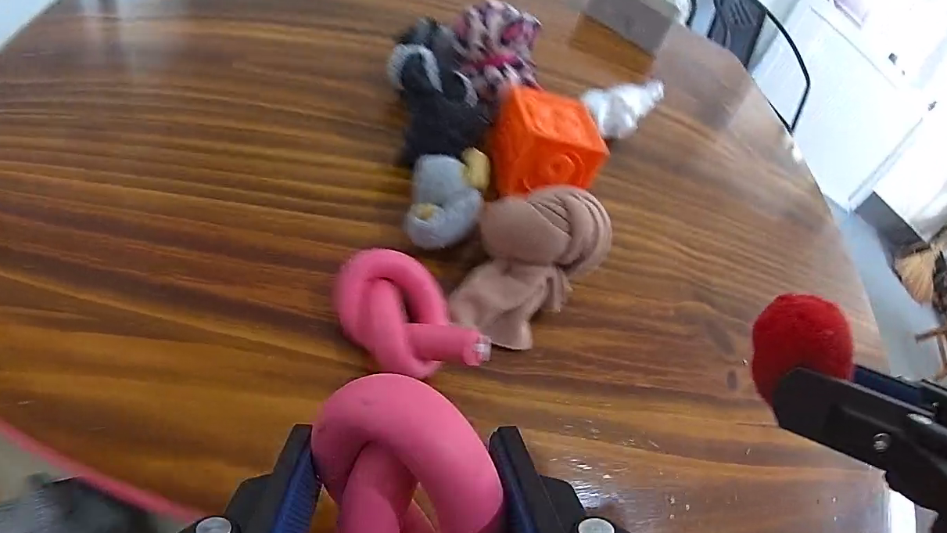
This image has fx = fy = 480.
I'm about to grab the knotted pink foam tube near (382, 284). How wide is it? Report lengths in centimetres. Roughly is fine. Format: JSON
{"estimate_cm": 4}
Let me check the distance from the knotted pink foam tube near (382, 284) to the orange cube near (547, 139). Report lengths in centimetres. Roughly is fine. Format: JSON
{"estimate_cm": 12}
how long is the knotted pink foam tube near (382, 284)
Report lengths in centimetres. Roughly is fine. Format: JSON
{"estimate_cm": 6}
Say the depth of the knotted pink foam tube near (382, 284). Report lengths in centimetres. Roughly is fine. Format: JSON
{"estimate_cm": 21}
